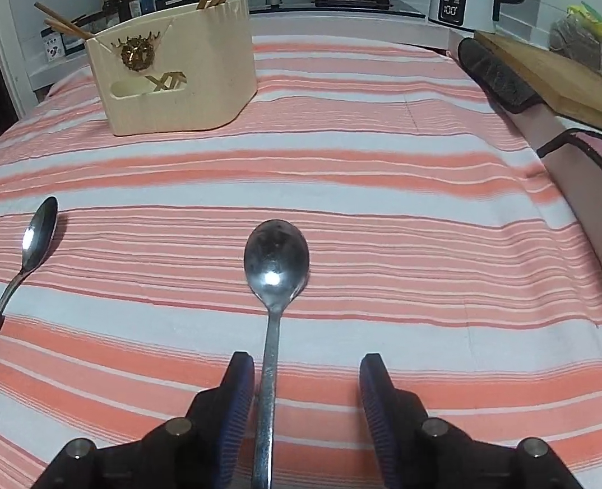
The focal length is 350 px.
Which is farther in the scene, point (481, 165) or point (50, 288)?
point (481, 165)

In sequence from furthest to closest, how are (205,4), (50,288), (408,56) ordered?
1. (408,56)
2. (205,4)
3. (50,288)

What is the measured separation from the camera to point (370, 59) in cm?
47.4

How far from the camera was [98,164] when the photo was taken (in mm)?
298

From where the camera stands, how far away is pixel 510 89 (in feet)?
0.944

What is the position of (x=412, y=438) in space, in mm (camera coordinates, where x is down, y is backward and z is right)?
(49, -74, 28)

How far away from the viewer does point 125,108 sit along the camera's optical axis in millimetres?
314

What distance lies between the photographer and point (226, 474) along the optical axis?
7.1 centimetres

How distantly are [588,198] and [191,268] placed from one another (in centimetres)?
26.9

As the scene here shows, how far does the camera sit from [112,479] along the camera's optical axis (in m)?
0.060

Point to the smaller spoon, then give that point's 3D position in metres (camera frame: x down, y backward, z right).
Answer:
(276, 258), at (0.007, -0.173, -0.012)

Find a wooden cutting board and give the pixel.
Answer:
(586, 96)

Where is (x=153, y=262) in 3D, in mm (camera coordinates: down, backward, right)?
(10, -201, -92)

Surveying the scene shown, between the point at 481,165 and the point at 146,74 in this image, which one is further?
the point at 146,74

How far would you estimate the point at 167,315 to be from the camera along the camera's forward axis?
0.569ft

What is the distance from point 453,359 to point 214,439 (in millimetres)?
118

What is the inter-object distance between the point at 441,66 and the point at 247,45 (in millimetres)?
299

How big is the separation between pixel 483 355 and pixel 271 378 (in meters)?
0.103

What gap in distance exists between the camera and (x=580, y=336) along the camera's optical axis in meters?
0.136
